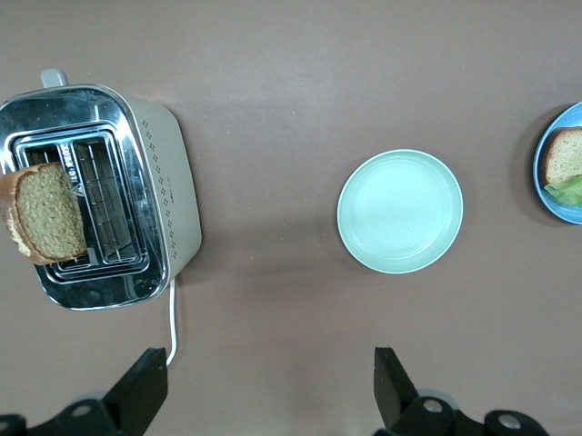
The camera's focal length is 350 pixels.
The slice is out of line with the gripper, and to fix that it must be moved in the image to the right.
The vertical direction in the image that takes the gripper away from the slice is down.
The translation of the slice at <39, 206> that puts it where the toaster at <115, 143> is, in camera coordinates, is 7.5 cm right, 6.7 cm up and 0.9 cm forward.
